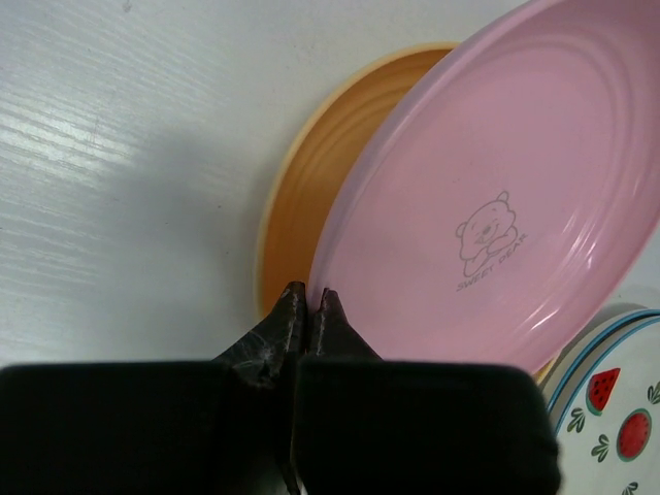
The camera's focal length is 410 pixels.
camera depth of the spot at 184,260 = 6.6 in
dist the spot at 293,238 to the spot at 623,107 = 5.9 in
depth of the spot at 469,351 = 8.3 in
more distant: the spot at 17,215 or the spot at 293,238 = the spot at 293,238
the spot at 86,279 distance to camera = 6.1 in
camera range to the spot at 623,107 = 6.5 in
